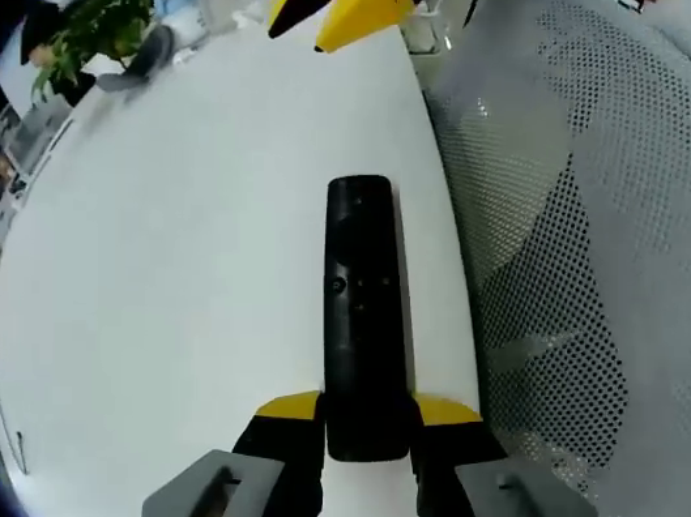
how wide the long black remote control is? Around 3.3 cm
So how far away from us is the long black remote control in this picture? Around 9.9 cm
